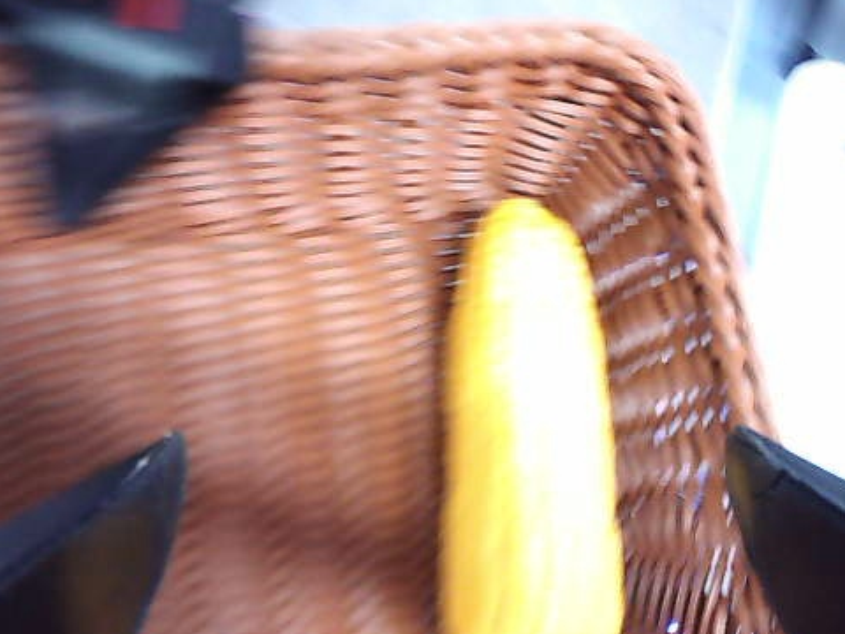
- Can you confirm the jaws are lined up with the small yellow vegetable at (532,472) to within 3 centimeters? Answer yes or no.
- No.
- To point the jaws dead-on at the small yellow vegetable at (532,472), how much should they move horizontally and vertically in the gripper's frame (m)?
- It's 0.023 meters to the right and 0.065 meters down.
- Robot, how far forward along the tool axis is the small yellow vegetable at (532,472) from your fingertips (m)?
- Still 0.096 meters.
